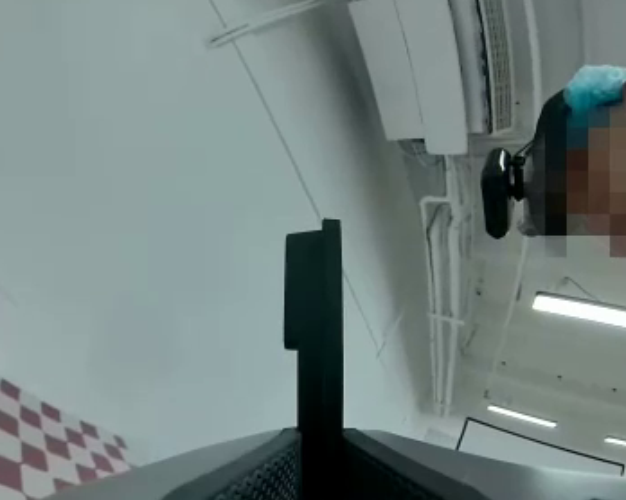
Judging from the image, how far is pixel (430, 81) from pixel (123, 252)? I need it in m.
Measured point to point, pixel (430, 81) and pixel (123, 252) are 1.62 m apart.
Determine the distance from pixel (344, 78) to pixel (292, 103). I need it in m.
distance from pixel (344, 78) to pixel (292, 103) is roughly 0.59 m
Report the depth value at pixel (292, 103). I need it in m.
Pixel (292, 103) lies at roughly 1.30 m from the camera.
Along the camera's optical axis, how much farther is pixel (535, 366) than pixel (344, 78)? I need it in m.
Along the optical axis, pixel (535, 366) lies beyond pixel (344, 78) by 1.54 m.
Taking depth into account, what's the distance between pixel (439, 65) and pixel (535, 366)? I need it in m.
The distance from pixel (439, 65) to pixel (535, 366) is 4.28 m.
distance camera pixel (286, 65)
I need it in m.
Pixel (286, 65) is at a depth of 1.25 m.
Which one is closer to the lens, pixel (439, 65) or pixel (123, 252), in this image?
Between pixel (439, 65) and pixel (123, 252), the one more in the foreground is pixel (123, 252).
